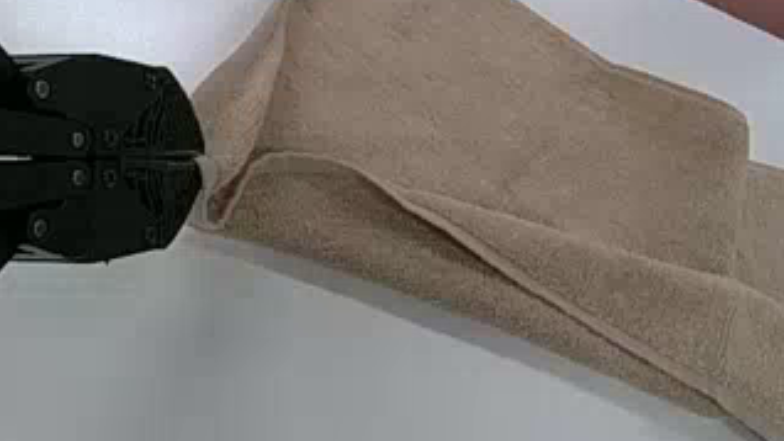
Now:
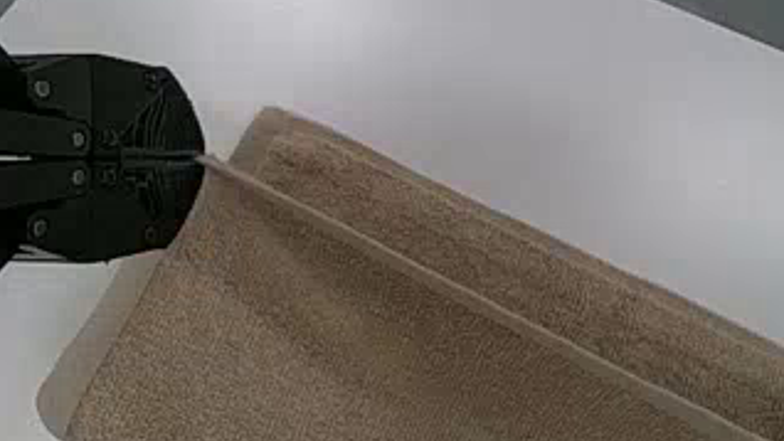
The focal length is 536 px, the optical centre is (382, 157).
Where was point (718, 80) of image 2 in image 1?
out of view
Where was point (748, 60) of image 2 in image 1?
out of view
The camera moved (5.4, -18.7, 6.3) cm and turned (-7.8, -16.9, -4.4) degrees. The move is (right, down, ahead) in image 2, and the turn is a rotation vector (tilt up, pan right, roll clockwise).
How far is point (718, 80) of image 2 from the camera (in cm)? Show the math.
Same point in image 1: out of view, so can't triangulate
Depth by eye: about 31.7 cm
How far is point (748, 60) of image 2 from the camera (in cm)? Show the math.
Same point in image 1: out of view, so can't triangulate
Depth by eye: about 32.5 cm
